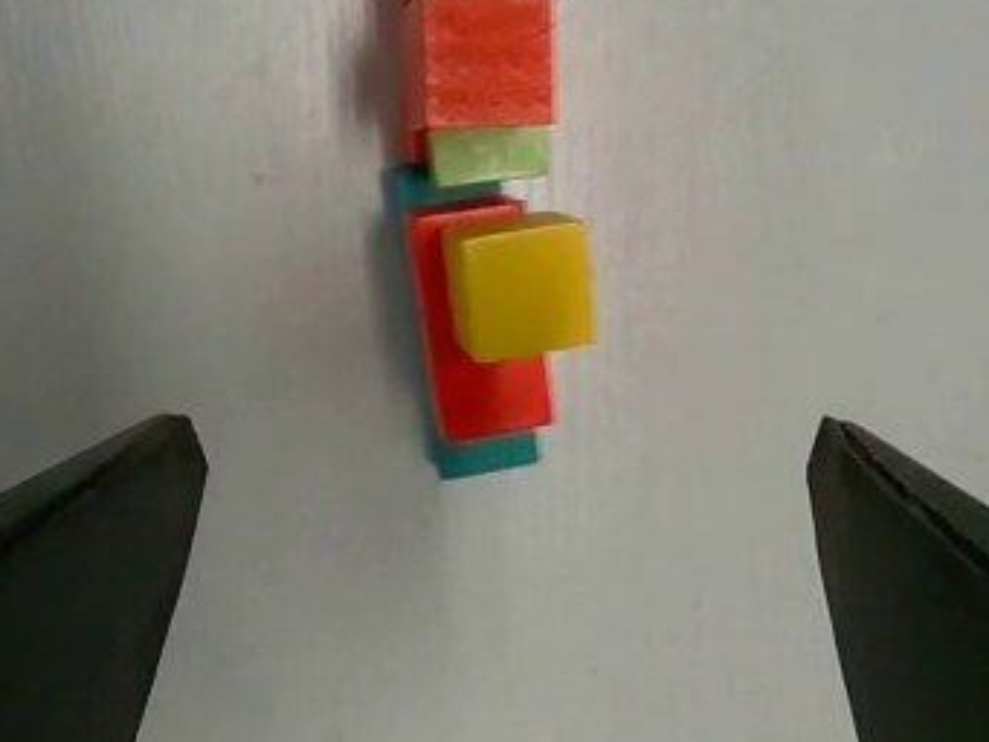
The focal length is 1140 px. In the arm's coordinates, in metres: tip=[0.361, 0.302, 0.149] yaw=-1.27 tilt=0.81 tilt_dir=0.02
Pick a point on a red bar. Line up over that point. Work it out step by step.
Red bar: pixel (482, 398)
Where the gripper would land: (374, 326)
Error right in the image ≈ 0.019 m
Error up in the image ≈ -0.012 m
Image right, in the arm's axes = (cos(yaw), sin(yaw)) = (cos(-1.27), sin(-1.27)) = (0.296, -0.955)
Image up, in the arm's axes = (-sin(yaw), cos(yaw)) = (0.955, 0.296)
Move = error right · image right + error up · image up = 0.019 · (0.296, -0.955) + (-0.012) · (0.955, 0.296) = (-0.006, -0.022) m
Target = tip + move = (0.361, 0.302) + (-0.006, -0.022) = (0.355, 0.280) m
Distance to move = √((-0.006)² + (-0.022)²) = 0.023 m
Lined up to begin with (within 0.02 m)? 0.023 ≥ 0.02, so no
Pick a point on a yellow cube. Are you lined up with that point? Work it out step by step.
Yellow cube: pixel (514, 268)
Where the gripper would land: (374, 326)
Error right in the image ≈ 0.019 m
Error up in the image ≈ 0.018 m
Image right, in the arm's axes = (cos(yaw), sin(yaw)) = (cos(-1.27), sin(-1.27)) = (0.296, -0.955)
Image up, in the arm's axes = (-sin(yaw), cos(yaw)) = (0.955, 0.296)
Move = error right · image right + error up · image up = 0.019 · (0.296, -0.955) + 0.018 · (0.955, 0.296) = (0.023, -0.013) m
Target = tip + move = (0.361, 0.302) + (0.023, -0.013) = (0.384, 0.289) m
Distance to move = √(0.023² + (-0.013)²) = 0.026 m
Lined up (within 0.02 m)? 0.026 ≥ 0.02, so no
